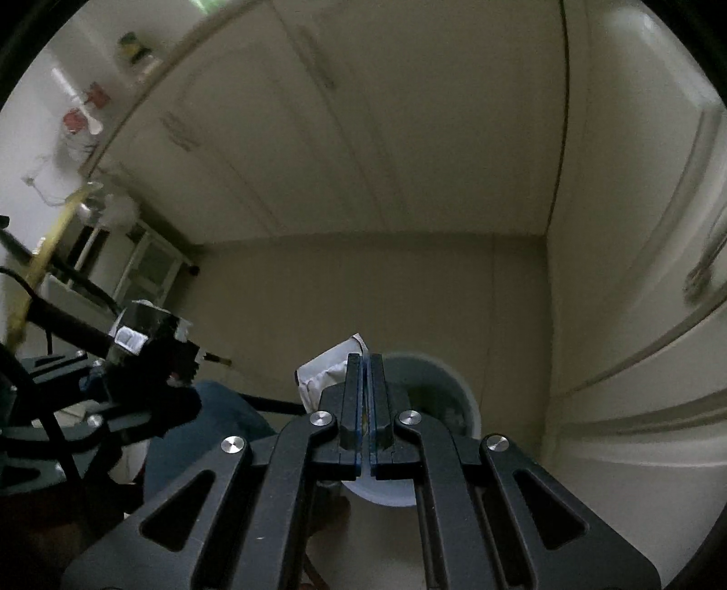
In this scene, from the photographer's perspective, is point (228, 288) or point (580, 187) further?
point (228, 288)

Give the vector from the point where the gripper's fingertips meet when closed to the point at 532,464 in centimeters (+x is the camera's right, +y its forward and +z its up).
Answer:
(4.5, -7.6, -0.9)

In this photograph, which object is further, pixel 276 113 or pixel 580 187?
pixel 276 113

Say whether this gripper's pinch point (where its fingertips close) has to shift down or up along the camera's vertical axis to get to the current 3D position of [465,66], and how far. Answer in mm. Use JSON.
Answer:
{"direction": "up", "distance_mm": 409}

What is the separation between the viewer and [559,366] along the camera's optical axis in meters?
0.49

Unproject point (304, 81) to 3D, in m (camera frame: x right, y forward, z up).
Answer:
(-0.104, 0.411, 0.402)

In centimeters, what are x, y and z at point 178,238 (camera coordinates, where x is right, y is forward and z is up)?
(-89.8, 115.9, 27.7)

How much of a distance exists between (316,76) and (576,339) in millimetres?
687

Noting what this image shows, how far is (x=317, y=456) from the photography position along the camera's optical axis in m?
0.07

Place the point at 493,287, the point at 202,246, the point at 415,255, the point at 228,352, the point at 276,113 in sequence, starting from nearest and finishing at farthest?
the point at 276,113 < the point at 493,287 < the point at 415,255 < the point at 228,352 < the point at 202,246

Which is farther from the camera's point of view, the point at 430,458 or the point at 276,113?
the point at 276,113

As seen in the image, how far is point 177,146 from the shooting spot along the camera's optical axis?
0.60 meters

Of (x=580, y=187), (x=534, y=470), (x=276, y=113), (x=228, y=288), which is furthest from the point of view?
(x=228, y=288)

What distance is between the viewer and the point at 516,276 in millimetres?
664

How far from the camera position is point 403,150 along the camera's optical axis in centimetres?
53.3

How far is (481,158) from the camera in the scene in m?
0.49

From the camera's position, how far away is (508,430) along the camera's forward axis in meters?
0.52

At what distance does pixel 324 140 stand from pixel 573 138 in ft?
1.67

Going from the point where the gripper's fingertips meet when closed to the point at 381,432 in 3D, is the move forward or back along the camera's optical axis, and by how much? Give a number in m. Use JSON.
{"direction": "back", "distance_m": 0.054}

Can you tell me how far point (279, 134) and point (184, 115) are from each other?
276mm

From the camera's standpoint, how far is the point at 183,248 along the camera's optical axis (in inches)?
49.58

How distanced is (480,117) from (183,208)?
1038 mm

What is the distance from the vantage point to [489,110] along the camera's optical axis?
38.4 centimetres

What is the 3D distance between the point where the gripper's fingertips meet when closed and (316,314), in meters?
0.73

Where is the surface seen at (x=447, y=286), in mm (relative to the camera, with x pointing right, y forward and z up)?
(236, 729, 21)

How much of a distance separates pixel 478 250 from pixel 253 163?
66.0 cm

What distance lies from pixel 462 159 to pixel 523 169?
0.451ft
